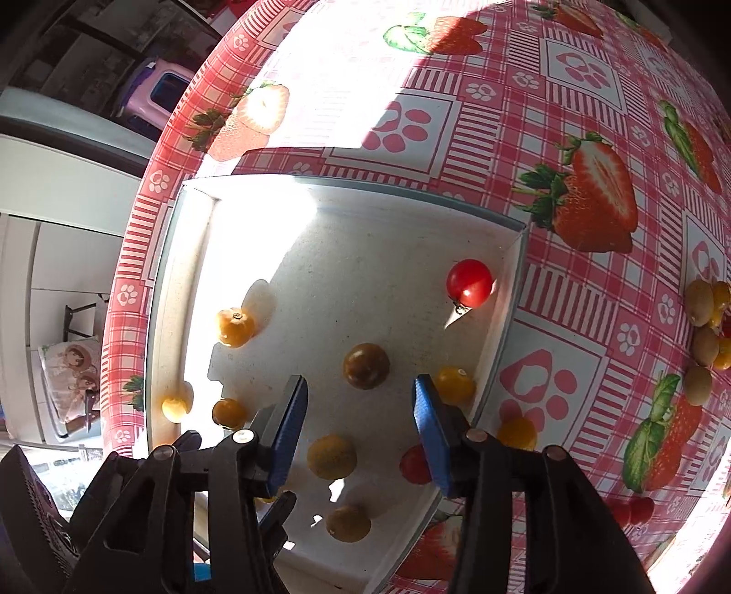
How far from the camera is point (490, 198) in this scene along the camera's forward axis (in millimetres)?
129

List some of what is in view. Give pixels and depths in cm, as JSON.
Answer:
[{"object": "red tomato", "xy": [469, 282], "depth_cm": 11.5}, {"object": "dark brown fruit", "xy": [367, 365], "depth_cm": 12.9}]

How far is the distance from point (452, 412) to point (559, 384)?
75mm

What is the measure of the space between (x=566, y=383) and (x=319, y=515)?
173mm

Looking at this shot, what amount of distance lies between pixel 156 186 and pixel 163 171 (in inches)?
0.49

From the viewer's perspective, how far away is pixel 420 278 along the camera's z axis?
0.450 feet

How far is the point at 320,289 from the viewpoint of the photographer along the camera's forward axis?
0.15m

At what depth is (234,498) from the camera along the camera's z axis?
0.05 meters

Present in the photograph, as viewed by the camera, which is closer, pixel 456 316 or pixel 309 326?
pixel 456 316

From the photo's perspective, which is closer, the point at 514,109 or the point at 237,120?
the point at 514,109

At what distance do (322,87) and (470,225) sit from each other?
16.2 cm

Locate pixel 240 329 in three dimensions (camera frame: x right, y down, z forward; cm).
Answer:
(-6.8, 1.0, 15.1)

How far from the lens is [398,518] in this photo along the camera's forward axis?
0.446 ft

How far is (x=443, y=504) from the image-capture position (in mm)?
132

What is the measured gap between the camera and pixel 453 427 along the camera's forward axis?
0.272 ft

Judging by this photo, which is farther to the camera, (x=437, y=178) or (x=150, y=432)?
(x=150, y=432)

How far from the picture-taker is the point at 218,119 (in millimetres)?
172

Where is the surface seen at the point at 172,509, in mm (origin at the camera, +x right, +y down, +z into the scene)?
(-49, 52, 48)
